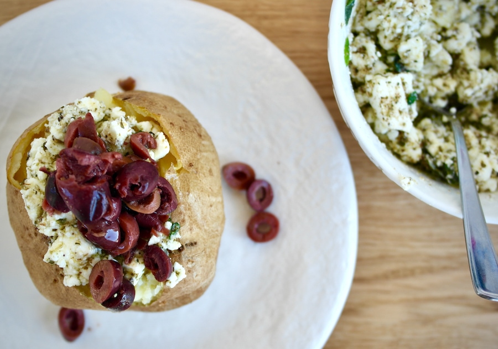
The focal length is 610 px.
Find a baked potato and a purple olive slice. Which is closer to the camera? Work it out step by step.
Baked potato: pixel (172, 166), depth ≈ 26.5 cm
Purple olive slice: pixel (105, 280), depth ≈ 23.9 cm
Comparison: 23.9 < 26.5
Closer: purple olive slice
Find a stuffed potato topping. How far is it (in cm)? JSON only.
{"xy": [118, 202], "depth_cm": 23.6}
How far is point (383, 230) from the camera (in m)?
0.33
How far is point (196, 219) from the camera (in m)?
0.27
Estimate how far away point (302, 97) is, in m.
0.32
